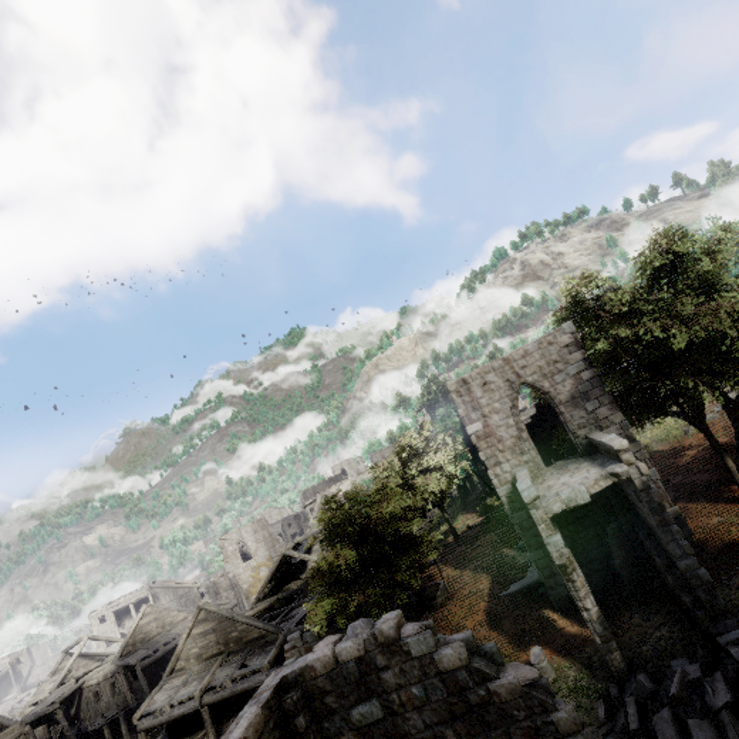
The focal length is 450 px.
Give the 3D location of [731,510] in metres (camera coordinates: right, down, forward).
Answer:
(15.25, 6.00, 18.26)

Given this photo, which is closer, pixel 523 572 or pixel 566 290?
pixel 566 290

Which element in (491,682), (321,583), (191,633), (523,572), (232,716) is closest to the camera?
(491,682)

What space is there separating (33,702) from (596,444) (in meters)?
54.7

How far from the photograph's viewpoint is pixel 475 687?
8963 mm

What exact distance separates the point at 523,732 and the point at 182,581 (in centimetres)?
7142

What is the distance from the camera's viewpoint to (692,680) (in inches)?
434

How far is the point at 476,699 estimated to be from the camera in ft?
29.3

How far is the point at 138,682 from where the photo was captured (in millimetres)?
38710

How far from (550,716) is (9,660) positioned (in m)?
103

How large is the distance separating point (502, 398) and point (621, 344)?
5.34 m

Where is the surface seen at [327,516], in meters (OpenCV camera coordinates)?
(-1.72, 6.30, 19.38)

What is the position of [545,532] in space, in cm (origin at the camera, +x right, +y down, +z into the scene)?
(529, 491, 1331)

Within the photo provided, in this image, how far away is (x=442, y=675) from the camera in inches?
360

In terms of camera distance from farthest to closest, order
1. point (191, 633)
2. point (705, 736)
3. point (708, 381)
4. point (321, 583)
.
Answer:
point (191, 633) → point (321, 583) → point (708, 381) → point (705, 736)

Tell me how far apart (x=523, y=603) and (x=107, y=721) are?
35011mm

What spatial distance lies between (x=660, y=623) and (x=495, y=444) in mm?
8348

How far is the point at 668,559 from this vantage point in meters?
14.3

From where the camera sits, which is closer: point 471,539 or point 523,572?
point 523,572

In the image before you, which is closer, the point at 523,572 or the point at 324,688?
the point at 324,688

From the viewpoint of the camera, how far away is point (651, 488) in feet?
44.3

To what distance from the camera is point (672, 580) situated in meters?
13.8

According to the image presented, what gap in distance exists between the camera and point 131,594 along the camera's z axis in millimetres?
61388
